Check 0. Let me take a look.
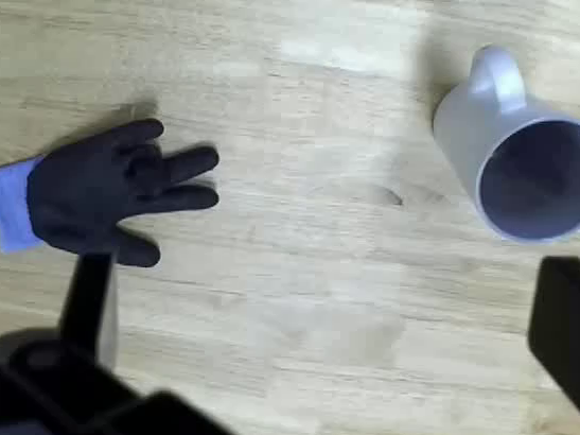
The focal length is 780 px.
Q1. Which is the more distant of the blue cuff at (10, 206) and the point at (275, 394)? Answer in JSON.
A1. {"answer": "point at (275, 394)"}

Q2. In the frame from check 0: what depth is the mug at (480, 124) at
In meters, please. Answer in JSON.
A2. {"answer_m": 0.525}

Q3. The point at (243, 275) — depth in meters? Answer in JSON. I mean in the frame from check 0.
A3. {"answer_m": 0.658}

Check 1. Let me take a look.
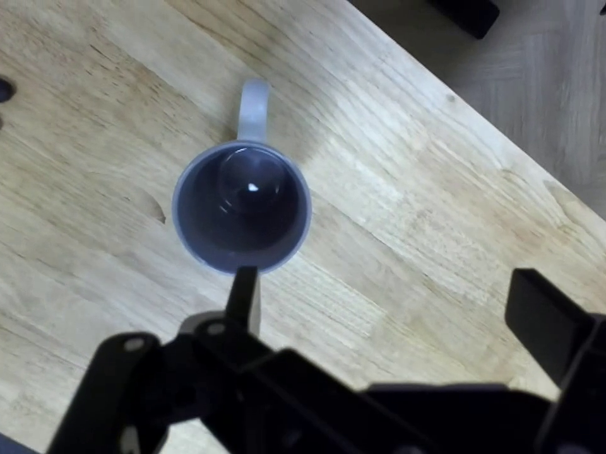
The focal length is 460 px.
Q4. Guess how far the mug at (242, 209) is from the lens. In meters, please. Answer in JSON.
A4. {"answer_m": 0.407}

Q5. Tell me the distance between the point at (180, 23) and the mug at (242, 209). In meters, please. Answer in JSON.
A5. {"answer_m": 0.157}

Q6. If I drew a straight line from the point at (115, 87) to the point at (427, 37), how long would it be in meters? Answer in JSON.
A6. {"answer_m": 0.855}

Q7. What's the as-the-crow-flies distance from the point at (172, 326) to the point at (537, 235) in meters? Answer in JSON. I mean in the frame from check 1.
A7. {"answer_m": 0.353}

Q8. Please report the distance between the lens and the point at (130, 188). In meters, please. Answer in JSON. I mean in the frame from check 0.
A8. {"answer_m": 0.595}

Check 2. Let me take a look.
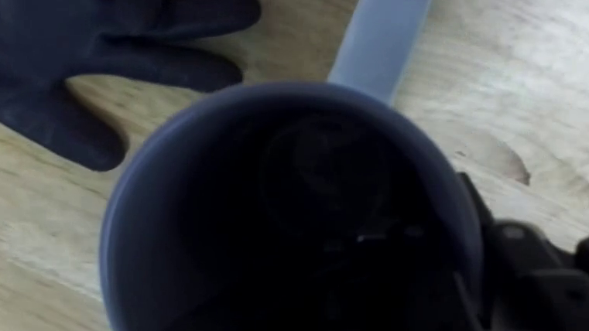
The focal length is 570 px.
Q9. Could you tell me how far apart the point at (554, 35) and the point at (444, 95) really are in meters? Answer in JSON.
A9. {"answer_m": 0.058}

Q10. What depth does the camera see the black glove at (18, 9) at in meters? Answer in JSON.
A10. {"answer_m": 0.265}

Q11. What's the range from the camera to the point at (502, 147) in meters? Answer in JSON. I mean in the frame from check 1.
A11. {"answer_m": 0.410}

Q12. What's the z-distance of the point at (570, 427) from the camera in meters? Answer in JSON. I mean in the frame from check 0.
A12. {"answer_m": 0.758}

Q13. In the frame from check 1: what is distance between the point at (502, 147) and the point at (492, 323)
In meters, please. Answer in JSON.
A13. {"answer_m": 0.171}

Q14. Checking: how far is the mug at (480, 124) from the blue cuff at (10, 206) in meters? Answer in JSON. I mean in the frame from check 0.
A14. {"answer_m": 0.359}

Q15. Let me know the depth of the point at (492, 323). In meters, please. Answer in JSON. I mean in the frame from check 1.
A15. {"answer_m": 0.455}

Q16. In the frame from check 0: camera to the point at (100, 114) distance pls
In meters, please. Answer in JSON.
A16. {"answer_m": 0.587}

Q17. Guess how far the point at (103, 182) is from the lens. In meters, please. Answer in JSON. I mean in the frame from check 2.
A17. {"answer_m": 0.298}

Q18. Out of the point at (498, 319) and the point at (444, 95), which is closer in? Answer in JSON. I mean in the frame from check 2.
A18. {"answer": "point at (498, 319)"}

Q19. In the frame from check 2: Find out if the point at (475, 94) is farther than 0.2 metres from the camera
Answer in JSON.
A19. {"answer": true}

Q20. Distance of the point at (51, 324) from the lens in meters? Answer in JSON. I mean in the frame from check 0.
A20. {"answer_m": 0.661}

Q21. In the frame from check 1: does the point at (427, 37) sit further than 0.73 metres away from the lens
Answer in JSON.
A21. {"answer": true}

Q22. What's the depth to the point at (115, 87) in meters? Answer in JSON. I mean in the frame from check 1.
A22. {"answer_m": 0.378}

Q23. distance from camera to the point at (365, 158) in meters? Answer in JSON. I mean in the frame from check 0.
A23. {"answer_m": 0.624}

